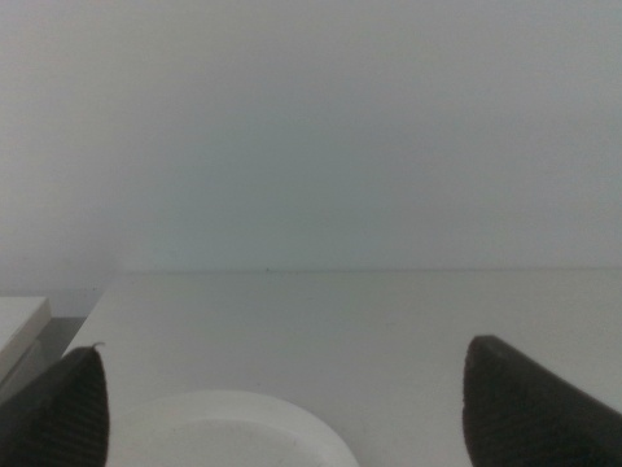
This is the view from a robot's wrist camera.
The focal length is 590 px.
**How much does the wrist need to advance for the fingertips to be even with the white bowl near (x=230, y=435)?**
23.2 cm or so.

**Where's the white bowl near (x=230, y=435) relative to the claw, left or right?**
Hmm, left.

